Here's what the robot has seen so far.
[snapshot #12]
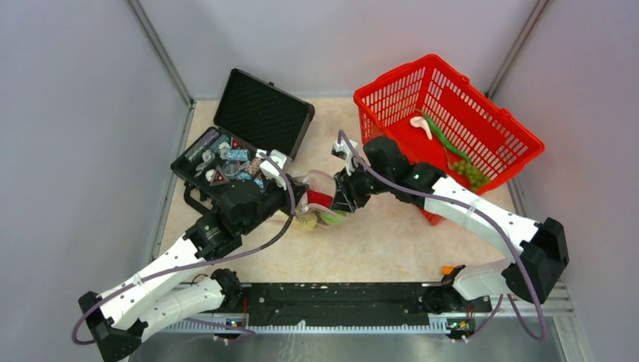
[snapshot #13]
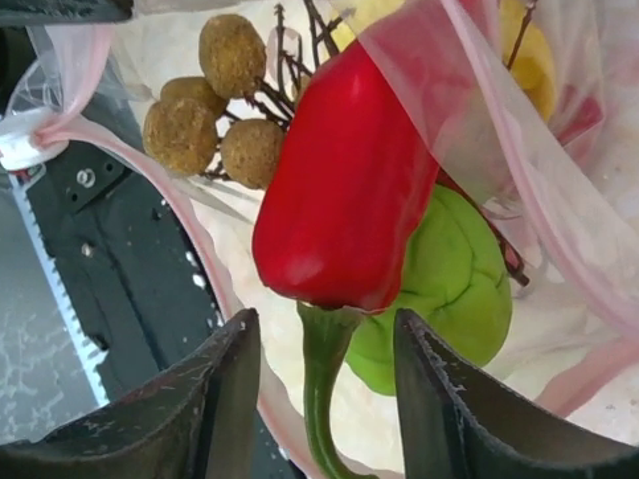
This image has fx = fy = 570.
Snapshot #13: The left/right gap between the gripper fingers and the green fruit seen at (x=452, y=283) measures 1.5 inches right.
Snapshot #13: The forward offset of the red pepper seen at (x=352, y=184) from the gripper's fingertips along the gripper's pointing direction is 0.9 inches.
